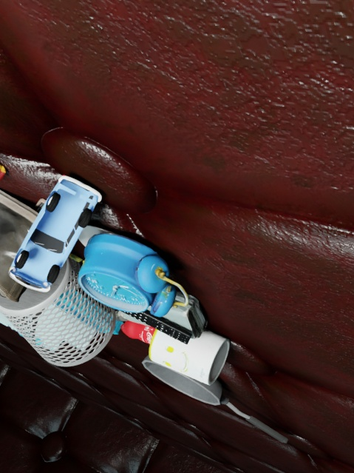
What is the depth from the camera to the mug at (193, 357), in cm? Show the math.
Edges: (154, 335), (224, 364)
Actual size across the view ≈ 12.2 cm
Size in pixels = √((224 - 154)² + (364 - 335)²) = 76 px
Focal length ≈ 680 px
Depth = focal length × actual size / size in pixels = 680 × 12.2 / 76 = 109.2 cm
